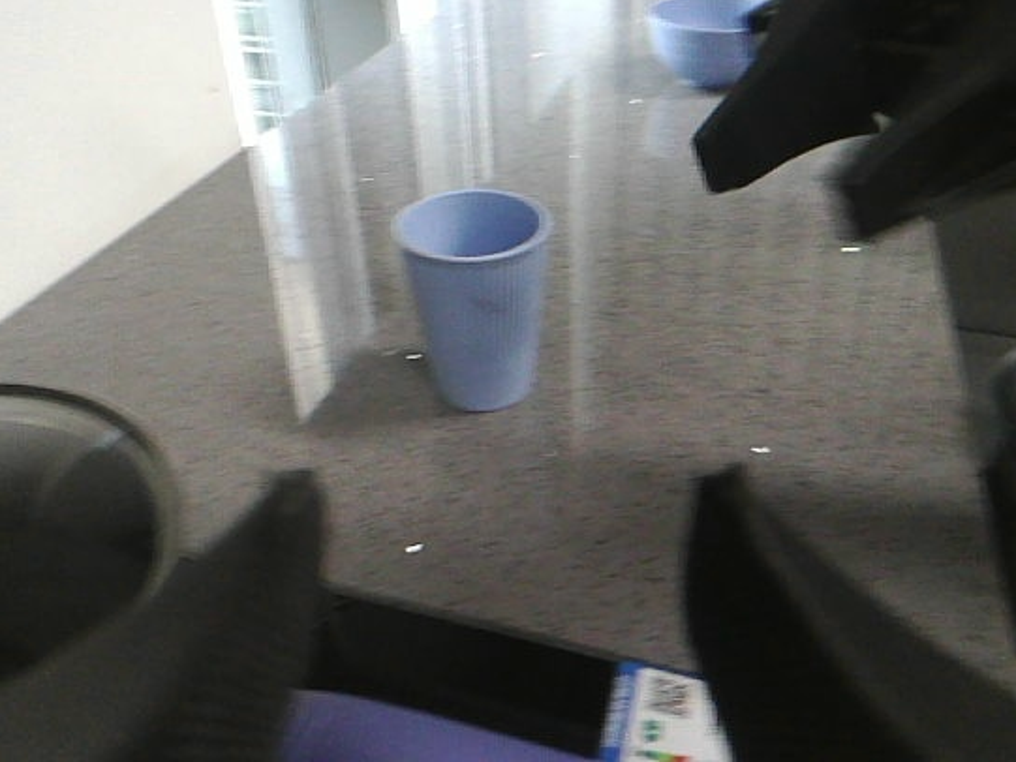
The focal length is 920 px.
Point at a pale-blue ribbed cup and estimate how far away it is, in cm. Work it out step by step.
Pixel: (474, 299)
Edges: (471, 190), (471, 411)
Size in the image = 411 − 190 = 221 px
Physical size ≈ 12.7 cm
Depth = focal length × physical size / size in the image = 920 × 12.7 / 221 = 52.9 cm
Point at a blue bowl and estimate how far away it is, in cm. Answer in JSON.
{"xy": [707, 34], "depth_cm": 91.6}
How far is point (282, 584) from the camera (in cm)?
9.9
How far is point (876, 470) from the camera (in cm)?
47.7
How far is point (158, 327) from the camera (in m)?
0.601
